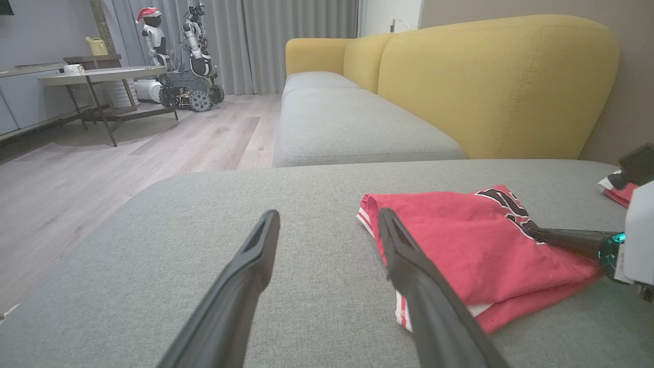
In camera coordinates, the yellow backrest at pixel 485,76 has a depth of 691 mm.
The distance between the lens and the table at pixel 102,76 is 1498 mm.
The yellow backrest at pixel 485,76 and the table at pixel 102,76 are 2064 mm apart.
